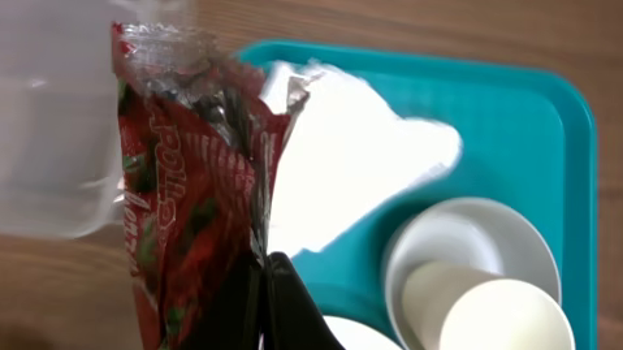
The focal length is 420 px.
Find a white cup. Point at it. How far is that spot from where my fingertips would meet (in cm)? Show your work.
Where the fingertips would meet: at (259, 270), depth ≈ 9.5 cm
White cup: at (476, 312), depth ≈ 23.9 cm
Forward = object depth − fingertip depth = 23.9 − 9.5 = 14.4 cm
Right of the fingertips ≈ 12.2 cm
Down from the fingertips ≈ 7.6 cm
Total distance = √(forward² + right² + down²) = √(14.4² + 12.2² + 7.6²) = 20.3 cm
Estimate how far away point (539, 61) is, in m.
0.355
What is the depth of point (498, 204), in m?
0.281
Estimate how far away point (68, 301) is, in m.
0.306
